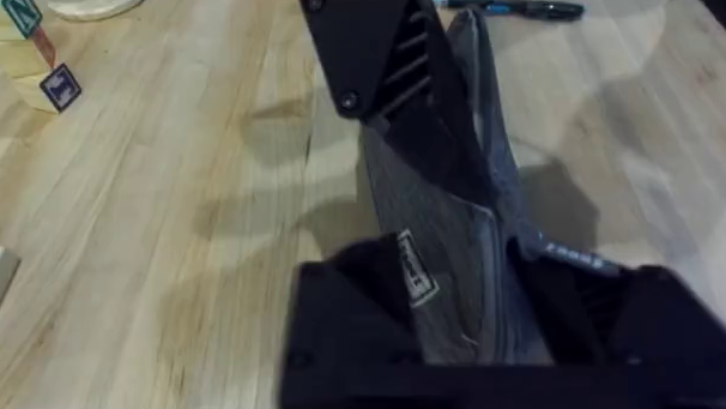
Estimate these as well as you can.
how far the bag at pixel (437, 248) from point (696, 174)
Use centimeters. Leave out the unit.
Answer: 22.9
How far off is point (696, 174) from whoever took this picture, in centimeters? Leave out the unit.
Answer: 31.2
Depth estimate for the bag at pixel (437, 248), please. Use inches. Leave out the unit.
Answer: 8.2
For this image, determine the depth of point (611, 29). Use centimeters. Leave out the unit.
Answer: 41.6
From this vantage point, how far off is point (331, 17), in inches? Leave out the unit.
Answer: 5.7
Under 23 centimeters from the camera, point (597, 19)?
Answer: no
